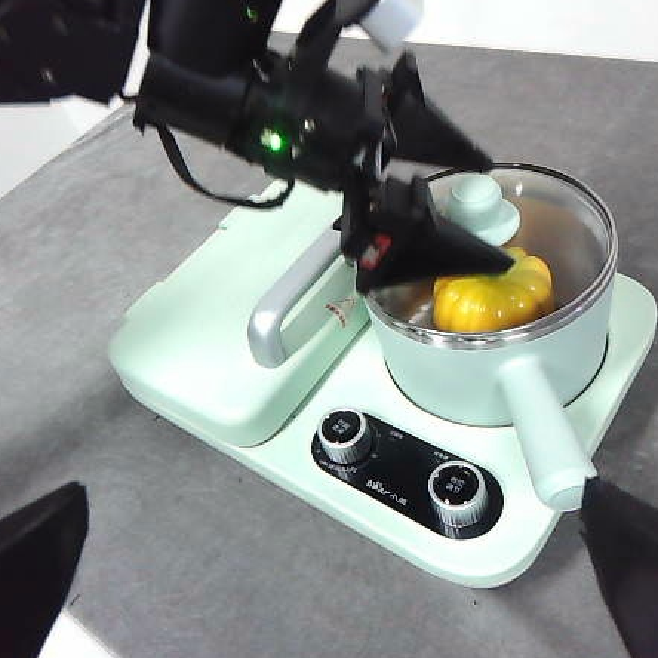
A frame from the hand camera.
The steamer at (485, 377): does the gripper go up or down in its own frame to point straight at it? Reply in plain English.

In the tool frame, pointing straight at the steamer at (485, 377) requires the gripper to move down.

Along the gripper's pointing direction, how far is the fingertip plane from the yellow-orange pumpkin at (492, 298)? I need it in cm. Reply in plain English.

Along the tool axis, the yellow-orange pumpkin at (492, 298) sits beyond the tool tip by 31.2 cm.

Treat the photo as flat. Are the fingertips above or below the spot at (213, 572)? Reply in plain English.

The fingertips appear above the spot at (213, 572) in the photo.

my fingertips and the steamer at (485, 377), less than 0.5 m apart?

Yes

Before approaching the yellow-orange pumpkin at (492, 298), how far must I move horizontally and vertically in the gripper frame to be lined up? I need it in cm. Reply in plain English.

To center the yellow-orange pumpkin at (492, 298) on the tool axis, the gripper moves 10.3 cm right and 5.9 cm down.

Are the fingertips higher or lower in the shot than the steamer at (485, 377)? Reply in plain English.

In the shot, the fingertips appear lower than the steamer at (485, 377).

